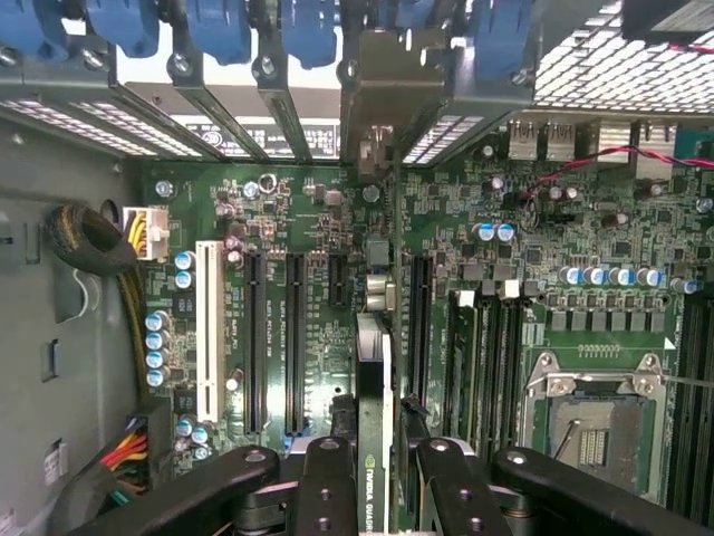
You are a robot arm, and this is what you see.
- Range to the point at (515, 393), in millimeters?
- 225 mm.
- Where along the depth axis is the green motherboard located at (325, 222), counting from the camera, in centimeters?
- 21.7 cm.
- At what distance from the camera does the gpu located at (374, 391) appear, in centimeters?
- 12.8 cm.
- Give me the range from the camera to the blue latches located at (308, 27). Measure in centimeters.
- 9.3 cm.
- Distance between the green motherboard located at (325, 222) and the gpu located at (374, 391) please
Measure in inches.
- 4.3 in.
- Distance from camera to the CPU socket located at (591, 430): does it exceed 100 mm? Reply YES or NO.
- YES.
